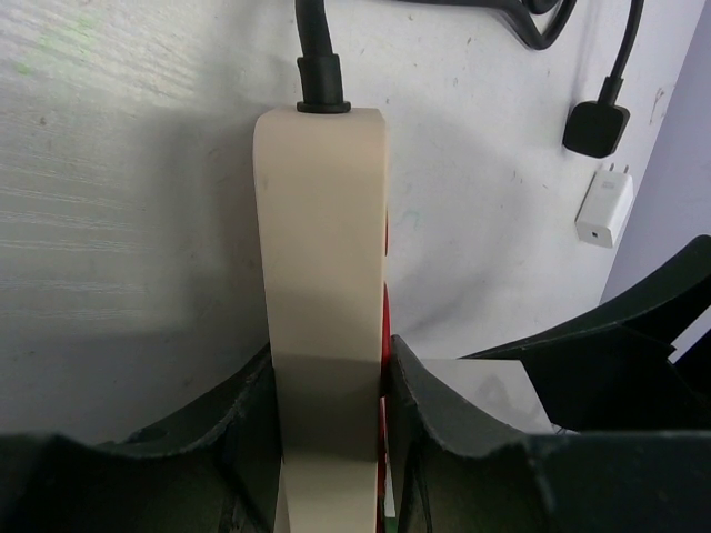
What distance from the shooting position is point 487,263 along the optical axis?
0.896ft

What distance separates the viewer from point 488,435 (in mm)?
70

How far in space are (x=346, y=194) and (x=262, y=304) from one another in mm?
64

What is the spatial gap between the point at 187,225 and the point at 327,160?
48 millimetres

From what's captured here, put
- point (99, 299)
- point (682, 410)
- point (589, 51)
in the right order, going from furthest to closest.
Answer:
point (589, 51) > point (682, 410) > point (99, 299)

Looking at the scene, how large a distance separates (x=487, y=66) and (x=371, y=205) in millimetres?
152

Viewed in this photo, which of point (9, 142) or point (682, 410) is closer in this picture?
point (9, 142)

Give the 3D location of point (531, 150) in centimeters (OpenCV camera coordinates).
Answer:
(10.8, -7.6, 27.5)

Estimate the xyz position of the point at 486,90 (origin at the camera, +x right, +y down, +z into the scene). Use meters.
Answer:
(0.060, -0.088, 0.210)

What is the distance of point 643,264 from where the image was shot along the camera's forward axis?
0.659 metres

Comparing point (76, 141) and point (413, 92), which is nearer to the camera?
point (76, 141)

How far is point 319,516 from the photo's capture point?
0.133m

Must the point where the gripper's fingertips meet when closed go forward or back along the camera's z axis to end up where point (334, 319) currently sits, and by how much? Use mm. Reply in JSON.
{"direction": "back", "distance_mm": 46}

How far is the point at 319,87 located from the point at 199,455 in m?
0.076

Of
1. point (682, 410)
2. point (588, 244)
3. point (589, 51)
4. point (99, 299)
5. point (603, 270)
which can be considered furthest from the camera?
point (603, 270)

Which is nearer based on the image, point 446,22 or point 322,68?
point 322,68

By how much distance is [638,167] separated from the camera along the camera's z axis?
55.3cm

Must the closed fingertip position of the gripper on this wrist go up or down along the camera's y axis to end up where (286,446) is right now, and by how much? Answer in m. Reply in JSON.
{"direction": "down", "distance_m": 0.024}

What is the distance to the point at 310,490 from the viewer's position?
5.01 inches

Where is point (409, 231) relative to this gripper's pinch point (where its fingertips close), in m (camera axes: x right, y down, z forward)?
(0.029, -0.042, 0.047)

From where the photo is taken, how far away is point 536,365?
0.589ft

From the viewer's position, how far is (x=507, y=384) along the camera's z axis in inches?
6.26

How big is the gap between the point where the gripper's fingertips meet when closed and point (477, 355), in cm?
6.8

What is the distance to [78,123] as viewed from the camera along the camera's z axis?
8.9 cm

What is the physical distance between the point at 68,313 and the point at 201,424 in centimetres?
4.5

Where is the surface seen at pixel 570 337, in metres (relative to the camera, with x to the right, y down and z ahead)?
(0.084, 0.027, 0.174)

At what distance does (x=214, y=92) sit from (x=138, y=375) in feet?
0.252
